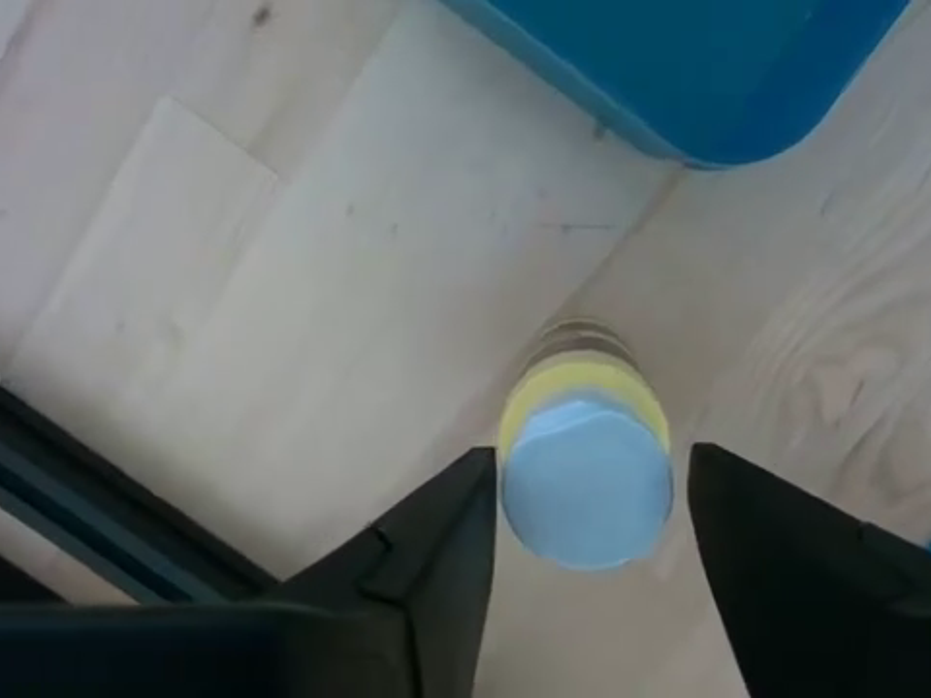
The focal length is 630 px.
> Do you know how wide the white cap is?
2.6 centimeters
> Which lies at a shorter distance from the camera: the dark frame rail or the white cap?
the white cap
